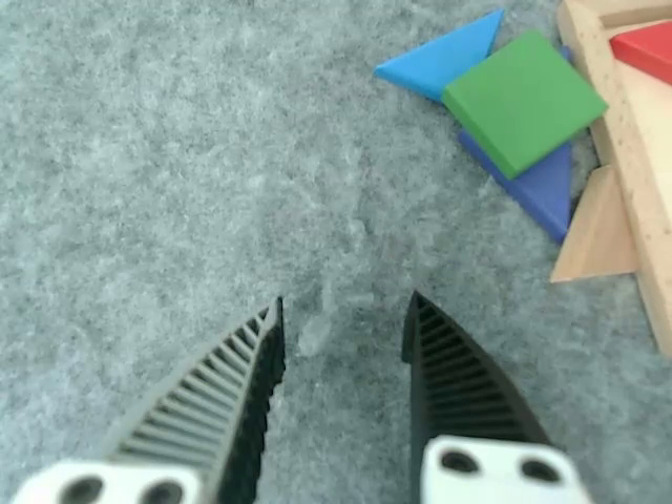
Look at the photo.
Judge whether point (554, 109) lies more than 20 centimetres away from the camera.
No
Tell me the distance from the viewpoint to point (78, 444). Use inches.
Roughly 5.6 inches from the viewpoint.
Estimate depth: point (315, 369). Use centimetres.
Somewhere near 14.5 centimetres.
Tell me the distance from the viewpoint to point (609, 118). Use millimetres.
About 150 millimetres.
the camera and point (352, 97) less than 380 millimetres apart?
Yes
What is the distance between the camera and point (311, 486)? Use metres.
Approximately 0.137 metres.
